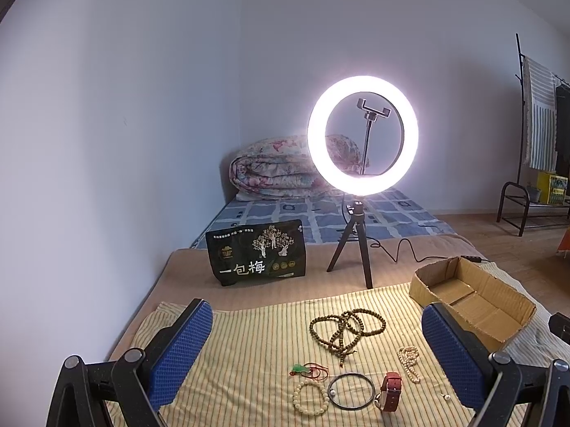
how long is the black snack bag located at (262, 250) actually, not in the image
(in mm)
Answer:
It's about 232 millimeters long.
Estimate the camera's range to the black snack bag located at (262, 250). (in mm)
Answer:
The camera is 590 millimeters from the black snack bag located at (262, 250).
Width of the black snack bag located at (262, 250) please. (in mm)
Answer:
The black snack bag located at (262, 250): about 125 millimeters.
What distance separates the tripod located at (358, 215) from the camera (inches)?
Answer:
I'd say 22.5 inches.
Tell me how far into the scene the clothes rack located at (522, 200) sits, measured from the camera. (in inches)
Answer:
It's roughly 61.3 inches from the lens.
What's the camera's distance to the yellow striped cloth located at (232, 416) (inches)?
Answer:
That's 10.9 inches.
